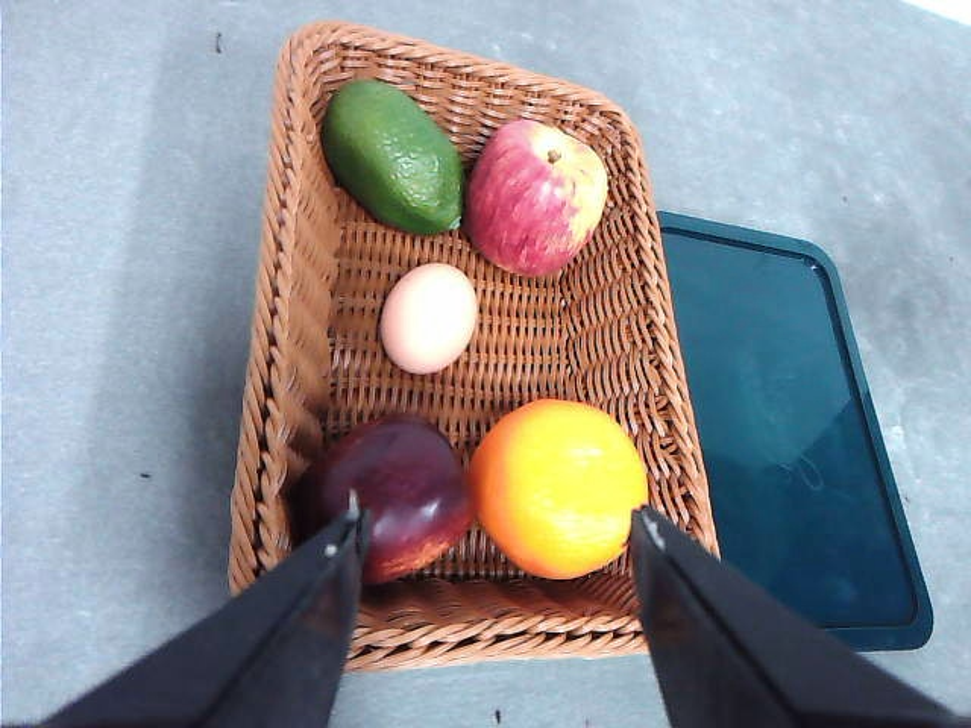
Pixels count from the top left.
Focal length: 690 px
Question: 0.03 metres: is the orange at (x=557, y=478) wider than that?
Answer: yes

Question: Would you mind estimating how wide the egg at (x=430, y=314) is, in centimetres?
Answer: 5.3 centimetres

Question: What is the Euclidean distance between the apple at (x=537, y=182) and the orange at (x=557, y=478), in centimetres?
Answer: 14.1 centimetres

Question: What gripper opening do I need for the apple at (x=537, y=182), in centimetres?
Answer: 6.7 centimetres

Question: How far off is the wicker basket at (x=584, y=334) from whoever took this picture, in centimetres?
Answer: 37.3 centimetres

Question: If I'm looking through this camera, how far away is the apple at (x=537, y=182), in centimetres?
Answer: 32.7 centimetres

